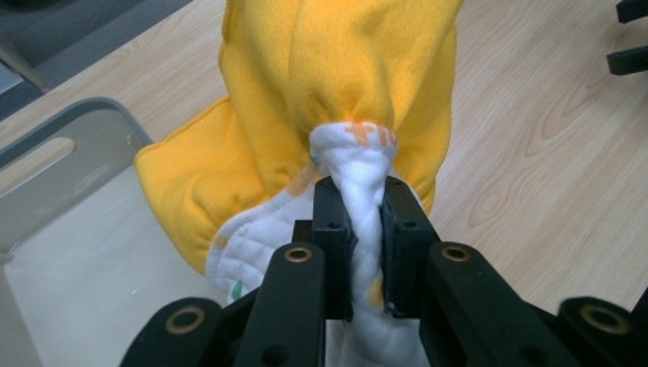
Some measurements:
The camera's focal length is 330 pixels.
Q1. what is distance of point [48, 295] to the camera
Answer in centimetres. Reply in plain English.
A1. Approximately 29.9 cm.

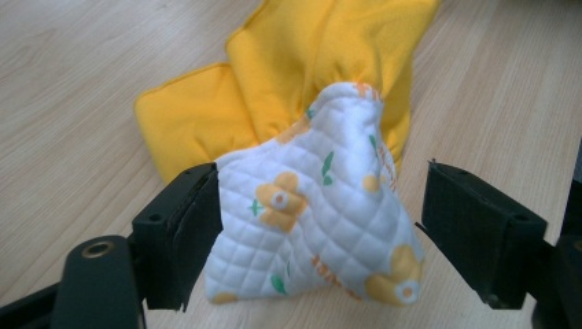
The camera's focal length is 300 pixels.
Q2. what is distance of point [409, 287] to the camera
Answer in centimetres. Reply in plain English.
A2. Approximately 11.2 cm.

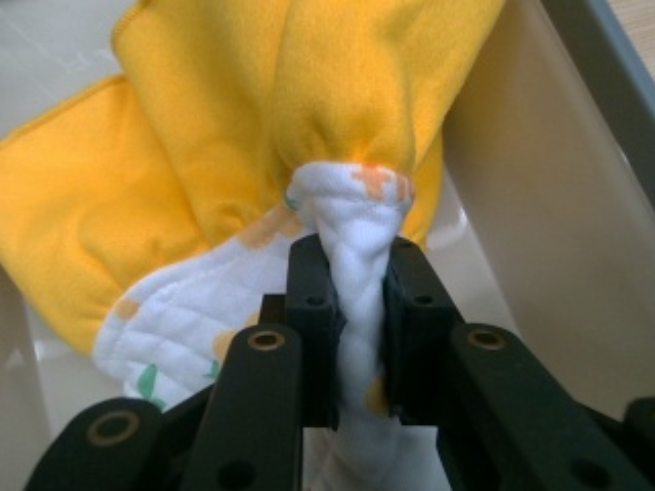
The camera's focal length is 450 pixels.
Q3. what is distance of point [553, 352] to the camera
Answer in centimetres. Reply in plain English.
A3. Approximately 15.8 cm.

